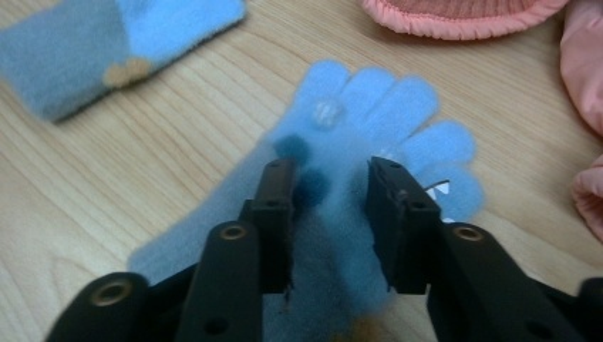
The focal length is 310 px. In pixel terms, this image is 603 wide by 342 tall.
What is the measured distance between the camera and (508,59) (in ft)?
0.493

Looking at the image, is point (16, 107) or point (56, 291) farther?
point (16, 107)

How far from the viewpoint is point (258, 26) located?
159 millimetres

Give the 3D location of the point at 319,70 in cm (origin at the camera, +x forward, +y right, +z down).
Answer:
(14.4, 0.9, -4.6)

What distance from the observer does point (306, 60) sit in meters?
0.148

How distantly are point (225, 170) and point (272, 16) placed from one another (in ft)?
0.304

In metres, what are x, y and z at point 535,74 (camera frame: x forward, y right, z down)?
(0.146, 0.111, -0.045)

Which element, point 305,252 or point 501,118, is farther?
point 501,118

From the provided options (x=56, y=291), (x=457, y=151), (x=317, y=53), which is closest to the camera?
(x=56, y=291)

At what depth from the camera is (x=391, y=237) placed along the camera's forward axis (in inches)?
2.95

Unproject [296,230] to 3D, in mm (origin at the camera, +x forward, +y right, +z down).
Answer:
(107, -2, 21)

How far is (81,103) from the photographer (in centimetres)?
12.8

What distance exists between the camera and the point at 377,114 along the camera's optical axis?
5.13 inches

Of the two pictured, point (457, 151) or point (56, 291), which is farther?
point (457, 151)

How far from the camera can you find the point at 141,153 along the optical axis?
12.3 cm

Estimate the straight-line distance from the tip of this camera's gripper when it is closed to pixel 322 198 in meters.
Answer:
0.007

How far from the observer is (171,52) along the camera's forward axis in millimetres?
140

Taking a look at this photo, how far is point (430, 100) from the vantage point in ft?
0.440

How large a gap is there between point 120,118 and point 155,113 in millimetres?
15

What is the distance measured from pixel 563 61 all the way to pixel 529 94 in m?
0.019

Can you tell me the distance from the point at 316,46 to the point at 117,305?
0.137m

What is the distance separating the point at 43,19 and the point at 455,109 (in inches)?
7.37

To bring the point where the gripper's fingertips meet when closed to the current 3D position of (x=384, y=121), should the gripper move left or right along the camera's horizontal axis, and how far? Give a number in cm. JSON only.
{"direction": "right", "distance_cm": 2.6}

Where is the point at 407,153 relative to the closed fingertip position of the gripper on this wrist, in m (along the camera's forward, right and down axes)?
(0.011, 0.034, -0.013)

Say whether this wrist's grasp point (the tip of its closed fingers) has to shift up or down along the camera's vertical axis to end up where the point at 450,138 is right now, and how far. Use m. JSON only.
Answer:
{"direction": "up", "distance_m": 0.019}

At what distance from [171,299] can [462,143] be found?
11.8 centimetres

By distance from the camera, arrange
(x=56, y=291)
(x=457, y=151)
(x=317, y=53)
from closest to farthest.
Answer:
(x=56, y=291), (x=457, y=151), (x=317, y=53)
